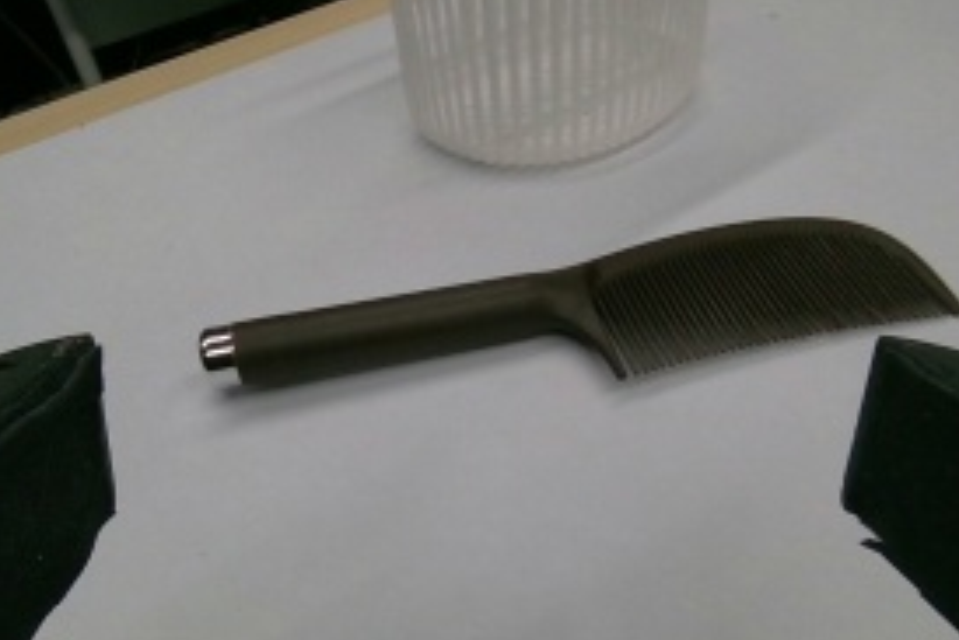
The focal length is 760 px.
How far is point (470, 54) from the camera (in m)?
0.267
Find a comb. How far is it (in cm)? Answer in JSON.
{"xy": [593, 299], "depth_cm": 22.7}
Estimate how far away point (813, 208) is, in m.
0.257
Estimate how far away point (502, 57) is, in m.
0.263
